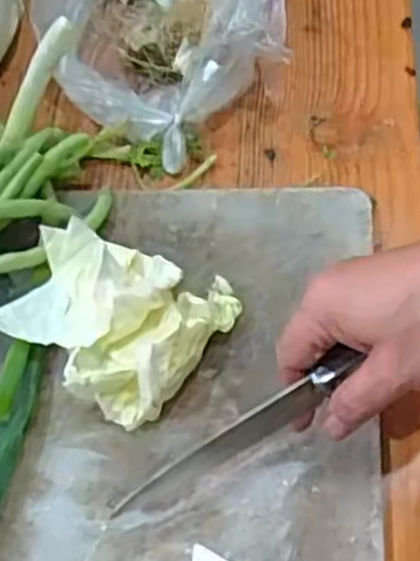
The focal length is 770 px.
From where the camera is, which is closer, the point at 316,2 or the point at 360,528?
the point at 360,528

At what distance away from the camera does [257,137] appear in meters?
0.53

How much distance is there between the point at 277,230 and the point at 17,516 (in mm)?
225

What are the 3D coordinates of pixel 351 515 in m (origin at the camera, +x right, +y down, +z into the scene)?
(0.077, 0.127, 0.428)

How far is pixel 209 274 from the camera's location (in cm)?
49.0

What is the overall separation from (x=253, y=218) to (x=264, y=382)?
0.346ft

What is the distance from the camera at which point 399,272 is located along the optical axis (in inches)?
13.65

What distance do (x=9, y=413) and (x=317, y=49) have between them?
31.9 cm

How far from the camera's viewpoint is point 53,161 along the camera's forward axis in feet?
1.59

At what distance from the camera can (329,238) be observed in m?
0.48

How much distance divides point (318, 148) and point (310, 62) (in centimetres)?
7.0

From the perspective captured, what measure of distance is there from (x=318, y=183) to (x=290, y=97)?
0.07m

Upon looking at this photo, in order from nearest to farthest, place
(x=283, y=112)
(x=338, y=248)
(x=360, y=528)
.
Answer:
(x=360, y=528) → (x=338, y=248) → (x=283, y=112)

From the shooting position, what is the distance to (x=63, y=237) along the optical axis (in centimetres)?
47.4

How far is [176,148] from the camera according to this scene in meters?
0.52

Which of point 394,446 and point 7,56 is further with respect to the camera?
point 7,56

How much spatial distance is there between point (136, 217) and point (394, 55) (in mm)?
219

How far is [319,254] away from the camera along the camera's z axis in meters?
0.48

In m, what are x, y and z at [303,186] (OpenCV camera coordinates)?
(0.061, -0.062, 0.503)

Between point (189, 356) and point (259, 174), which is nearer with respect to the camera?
point (189, 356)

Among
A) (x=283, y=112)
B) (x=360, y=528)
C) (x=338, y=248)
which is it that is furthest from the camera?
(x=283, y=112)

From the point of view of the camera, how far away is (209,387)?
1.526ft

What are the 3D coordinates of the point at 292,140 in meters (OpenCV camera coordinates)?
(0.057, -0.097, 0.527)
